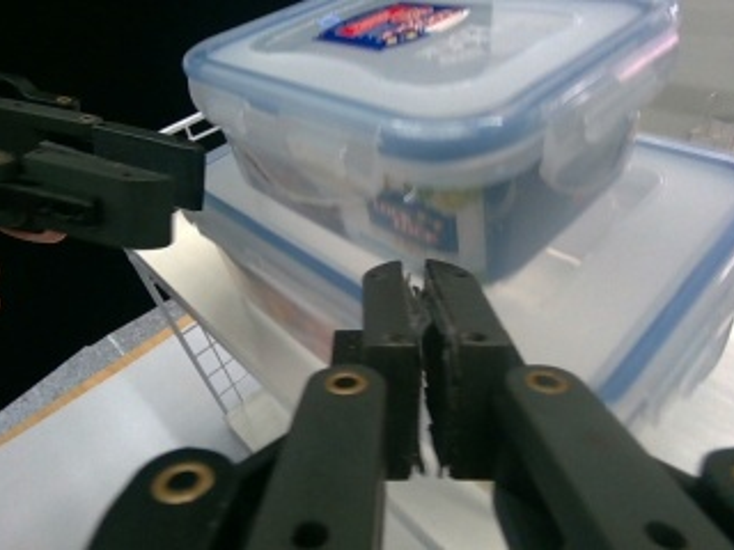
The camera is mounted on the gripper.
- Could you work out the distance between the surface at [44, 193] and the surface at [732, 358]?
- about 9.2 inches
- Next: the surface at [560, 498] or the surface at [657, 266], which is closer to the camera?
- the surface at [560, 498]
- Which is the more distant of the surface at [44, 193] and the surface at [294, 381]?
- the surface at [294, 381]
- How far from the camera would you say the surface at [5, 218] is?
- about 5.6 inches
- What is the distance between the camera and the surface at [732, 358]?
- about 7.1 inches
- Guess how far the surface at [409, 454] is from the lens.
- about 3.1 inches
